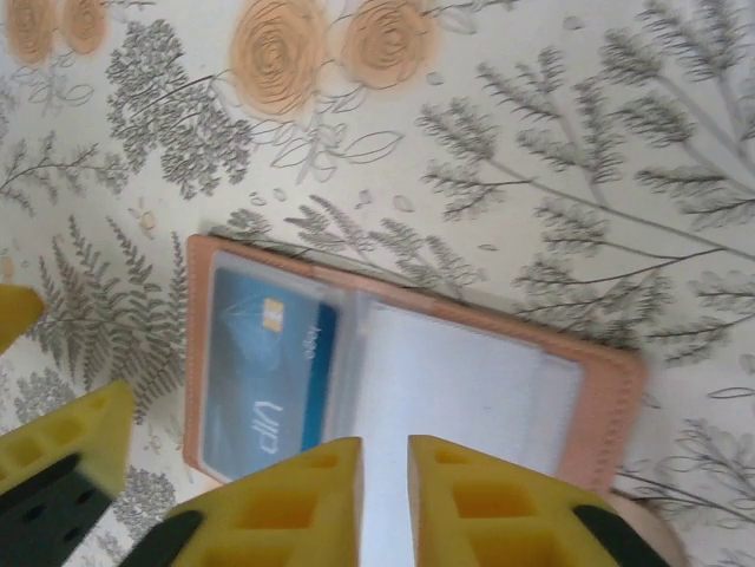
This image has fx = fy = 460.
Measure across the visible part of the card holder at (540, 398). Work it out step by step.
Physical span ≈ 15.8 cm
Edges: (188, 351), (617, 463)
Span in the image = √((617 - 188)² + (463 - 351)²) = 443 px
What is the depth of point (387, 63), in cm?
13.8
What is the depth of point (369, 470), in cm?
15.4
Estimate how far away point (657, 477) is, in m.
0.12
